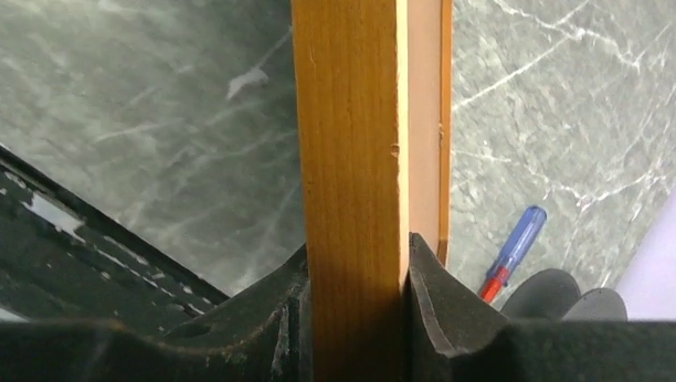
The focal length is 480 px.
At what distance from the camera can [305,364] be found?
0.098m

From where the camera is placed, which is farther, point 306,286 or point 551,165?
point 551,165

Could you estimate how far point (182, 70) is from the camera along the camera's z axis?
1.007 feet

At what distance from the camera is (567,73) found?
505mm

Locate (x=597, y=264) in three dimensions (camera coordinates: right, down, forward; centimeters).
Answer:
(35.6, 10.1, 62.8)

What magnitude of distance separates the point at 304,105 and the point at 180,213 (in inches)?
9.91

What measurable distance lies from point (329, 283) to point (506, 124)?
0.415 meters

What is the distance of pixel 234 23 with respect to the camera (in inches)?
12.43

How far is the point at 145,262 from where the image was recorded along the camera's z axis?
0.322 meters

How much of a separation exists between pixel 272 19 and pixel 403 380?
278mm

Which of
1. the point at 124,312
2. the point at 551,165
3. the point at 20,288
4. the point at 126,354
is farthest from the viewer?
the point at 551,165

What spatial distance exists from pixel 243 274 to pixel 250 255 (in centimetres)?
1.5

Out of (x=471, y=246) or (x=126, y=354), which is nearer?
(x=126, y=354)

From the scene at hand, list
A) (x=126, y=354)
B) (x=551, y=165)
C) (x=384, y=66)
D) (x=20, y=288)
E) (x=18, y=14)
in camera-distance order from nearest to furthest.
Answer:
(x=126, y=354) < (x=384, y=66) < (x=18, y=14) < (x=20, y=288) < (x=551, y=165)

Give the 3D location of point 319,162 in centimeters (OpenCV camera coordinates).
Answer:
(-0.3, -0.6, 9.8)

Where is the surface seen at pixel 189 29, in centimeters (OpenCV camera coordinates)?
(-9.1, -10.0, 30.3)

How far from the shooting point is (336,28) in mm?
91

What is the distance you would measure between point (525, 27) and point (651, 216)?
0.426 m

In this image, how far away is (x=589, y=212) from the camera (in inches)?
23.16

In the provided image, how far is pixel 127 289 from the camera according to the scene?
0.319 metres

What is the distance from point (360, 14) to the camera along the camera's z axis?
9.0cm

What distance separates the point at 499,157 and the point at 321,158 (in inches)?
16.34
